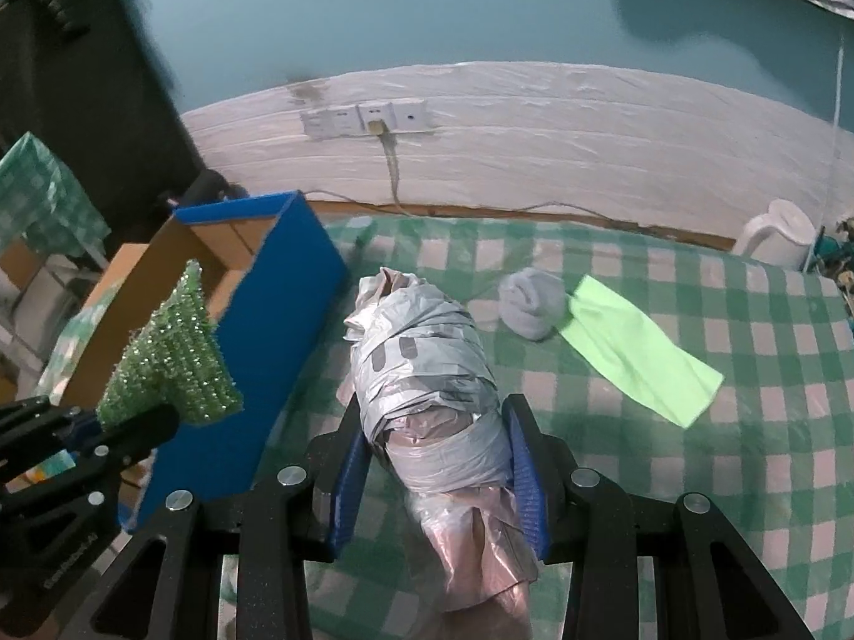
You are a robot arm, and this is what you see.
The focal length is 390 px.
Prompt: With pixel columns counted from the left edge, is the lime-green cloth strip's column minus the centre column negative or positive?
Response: Positive.

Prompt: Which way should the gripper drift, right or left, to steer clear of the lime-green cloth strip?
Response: Left.

